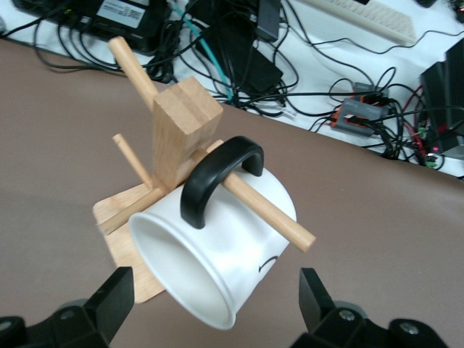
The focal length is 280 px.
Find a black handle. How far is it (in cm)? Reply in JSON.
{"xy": [239, 150], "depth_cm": 15.5}
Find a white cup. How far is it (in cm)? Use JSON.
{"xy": [210, 267], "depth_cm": 14.9}
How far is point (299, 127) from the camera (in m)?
0.602
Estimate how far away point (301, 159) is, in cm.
55.9
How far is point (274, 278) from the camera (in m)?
0.462
